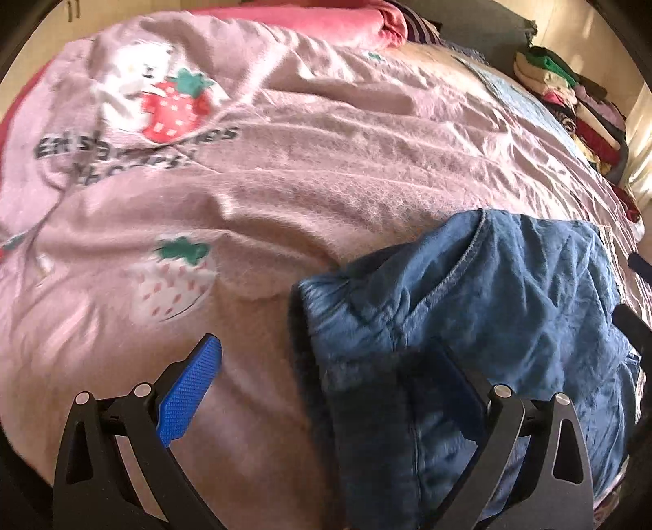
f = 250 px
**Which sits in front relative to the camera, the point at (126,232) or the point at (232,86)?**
the point at (126,232)

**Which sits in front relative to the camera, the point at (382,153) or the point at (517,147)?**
the point at (382,153)

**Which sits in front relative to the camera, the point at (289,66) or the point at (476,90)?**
the point at (289,66)

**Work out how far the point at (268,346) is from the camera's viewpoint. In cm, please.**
approx. 11.9 centimeters

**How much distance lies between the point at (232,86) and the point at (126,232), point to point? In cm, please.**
approx. 19.3 centimeters

